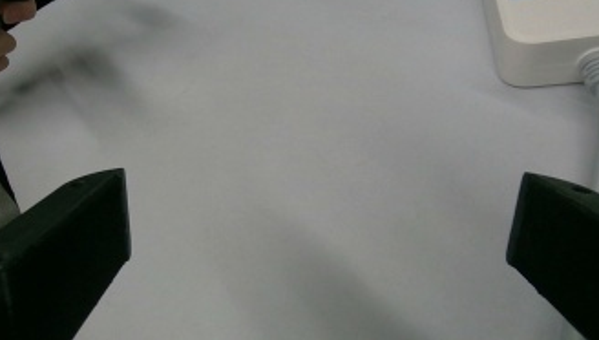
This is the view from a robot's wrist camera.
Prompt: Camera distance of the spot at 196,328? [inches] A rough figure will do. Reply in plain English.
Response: The spot at 196,328 has a depth from the camera of 7 inches.

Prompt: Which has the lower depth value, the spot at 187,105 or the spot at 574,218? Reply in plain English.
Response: In the comparison between the spot at 187,105 and the spot at 574,218, the closer to the camera is the spot at 574,218.

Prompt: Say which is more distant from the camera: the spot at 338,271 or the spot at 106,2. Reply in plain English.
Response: Of the pair the spot at 338,271 and the spot at 106,2, the one farther out is the spot at 106,2.

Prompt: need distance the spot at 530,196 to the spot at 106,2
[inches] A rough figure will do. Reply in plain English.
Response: As the crow flies, the spot at 530,196 to the spot at 106,2 is 18 inches.

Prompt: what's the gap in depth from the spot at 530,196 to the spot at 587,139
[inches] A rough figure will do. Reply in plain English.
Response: The additional distance from the camera to the spot at 587,139, beyond the spot at 530,196, is 3 inches.

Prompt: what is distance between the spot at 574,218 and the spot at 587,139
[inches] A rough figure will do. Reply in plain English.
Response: The distance separating the spot at 574,218 and the spot at 587,139 is roughly 5 inches.

